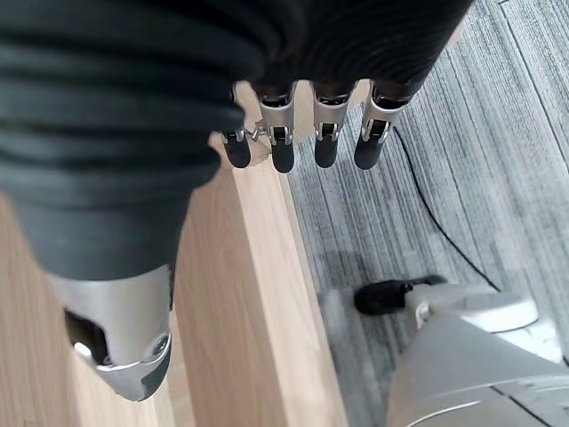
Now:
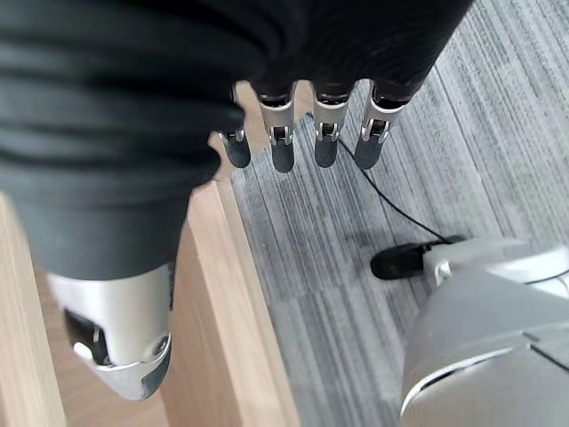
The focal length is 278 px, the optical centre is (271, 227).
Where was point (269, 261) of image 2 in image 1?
[322, 245]
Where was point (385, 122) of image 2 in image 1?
on the gripper
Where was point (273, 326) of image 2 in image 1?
[321, 316]
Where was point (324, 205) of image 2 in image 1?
[390, 188]
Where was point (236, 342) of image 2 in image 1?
[285, 328]
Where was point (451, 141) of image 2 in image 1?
[534, 130]
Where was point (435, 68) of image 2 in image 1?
[519, 56]
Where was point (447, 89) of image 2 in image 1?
[532, 78]
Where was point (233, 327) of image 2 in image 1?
[283, 313]
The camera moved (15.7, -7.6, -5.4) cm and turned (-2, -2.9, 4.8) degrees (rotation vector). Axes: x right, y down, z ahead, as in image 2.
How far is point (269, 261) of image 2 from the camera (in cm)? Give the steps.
In image 1: (322, 245)
Lens distortion: small
With the camera's turn undone = (322, 245) rotated by (2, 2.9, -4.8) degrees = (338, 230)
Disparity in x = 338 − 269 = 69 px
Pixels from centre = 338 − 271 = 67 px
Depth = (focal length × move right − pixels from centre × move ahead) ÷ disparity = (278 × 15.7 − 67 × (-5.4)) ÷ 69 = (4364.6 − (-361.8)) ÷ 69 = 4726.4 ÷ 69 = 68.5 cm
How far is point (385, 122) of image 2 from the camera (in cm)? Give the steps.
In image 1: it moves with the camera, so can't triangulate
Estimated depth ≈ 14.4 cm
